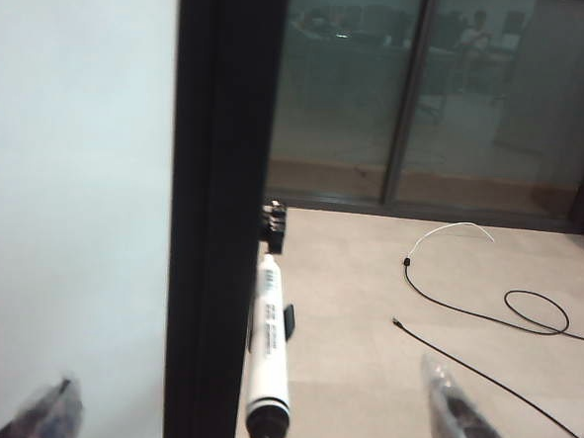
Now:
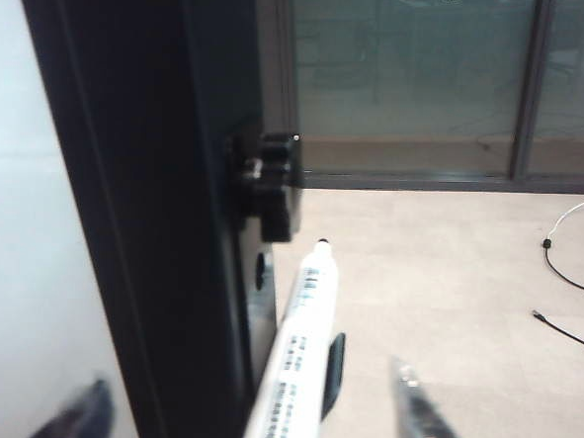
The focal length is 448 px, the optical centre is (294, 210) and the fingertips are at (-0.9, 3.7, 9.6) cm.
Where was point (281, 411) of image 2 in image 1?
[270, 335]
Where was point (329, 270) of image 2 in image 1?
[277, 271]
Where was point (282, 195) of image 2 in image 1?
[282, 234]
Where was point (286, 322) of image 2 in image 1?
[260, 298]
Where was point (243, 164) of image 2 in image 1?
[263, 215]
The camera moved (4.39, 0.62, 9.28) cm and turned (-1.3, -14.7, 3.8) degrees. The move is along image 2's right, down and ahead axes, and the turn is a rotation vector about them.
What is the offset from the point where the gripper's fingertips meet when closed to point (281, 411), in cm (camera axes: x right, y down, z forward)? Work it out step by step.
Same point in image 1: (270, 335)
Lens distortion: small
Corrected for the turn = (270, 335) rotated by (1.3, 14.7, -3.8) degrees = (394, 324)
Parallax in x = 394 - 281 = 113 px
Pixels from centre = 394 - 294 = 100 px
Depth = (focal length * move right - pixels from centre * move ahead) / parallax = (448 * 4.39 - 100 * 9.28) / 113 = (1966.72 - 928) / 113 = 1038.72 / 113 = 9.2 cm
Right of the camera = (x - centre x) * depth / focal length = (281 - 294) * 9.2 / 448 = -0.3 cm
Down from the camera = (y - centre y) * depth / focal length = (411 - 210) * 9.2 / 448 = 4.1 cm
Offset = (right, down, depth) - fingertips = (-0.3, 4.1, 9.2) - (-0.9, 3.7, 9.6) = (0.6, 0.4, -0.4) cm
Between the fingers? yes
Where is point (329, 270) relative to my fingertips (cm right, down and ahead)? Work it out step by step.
Same point in image 1: (277, 271)
Lens distortion: small
Corrected for the turn = (277, 271) rotated by (1.3, 14.7, -3.8) degrees = (397, 259)
Parallax in x = 397 - 329 = 68 px
Pixels from centre = 397 - 294 = 103 px
Depth = (focal length * move right - pixels from centre * move ahead) / parallax = (448 * 4.39 - 103 * 9.28) / 68 = (1966.72 - 955.84) / 68 = 1010.88 / 68 = 14.9 cm
Right of the camera = (x - centre x) * depth / focal length = (329 - 294) * 14.9 / 448 = 1.2 cm
Down from the camera = (y - centre y) * depth / focal length = (270 - 210) * 14.9 / 448 = 2.0 cm
Offset = (right, down, depth) - fingertips = (1.2, 2.0, 14.9) - (-0.9, 3.7, 9.6) = (2.1, -1.7, 5.3) cm
Between the fingers? no
